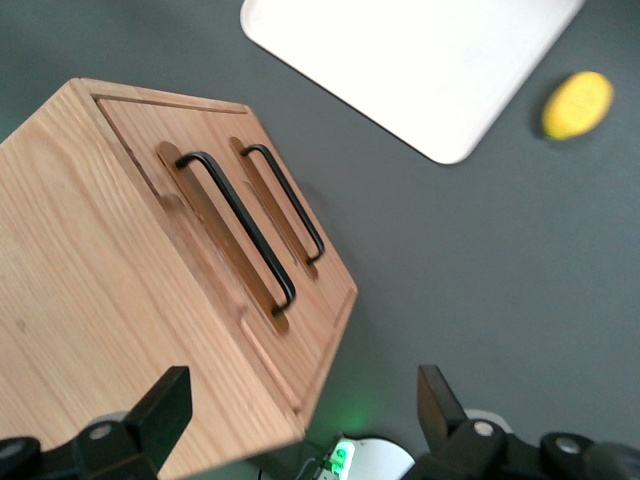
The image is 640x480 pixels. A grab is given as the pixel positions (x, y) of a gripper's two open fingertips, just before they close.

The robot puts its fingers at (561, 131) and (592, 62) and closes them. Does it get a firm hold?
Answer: No

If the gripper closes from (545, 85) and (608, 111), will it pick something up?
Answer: Yes

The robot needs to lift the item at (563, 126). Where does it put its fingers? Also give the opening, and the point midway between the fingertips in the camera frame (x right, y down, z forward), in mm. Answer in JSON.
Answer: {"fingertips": [[547, 83], [594, 131]], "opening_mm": 86, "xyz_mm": [311, -168, 481]}

